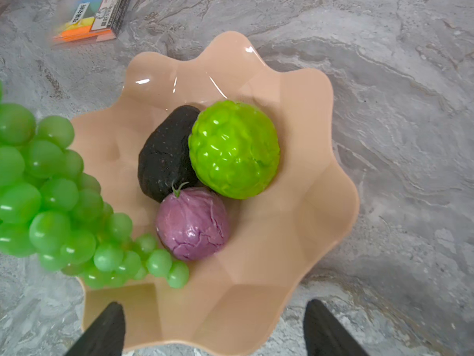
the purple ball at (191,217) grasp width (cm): 5.4
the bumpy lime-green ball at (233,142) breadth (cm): 7.1
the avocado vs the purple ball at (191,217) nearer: purple ball
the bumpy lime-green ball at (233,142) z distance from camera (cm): 19.1
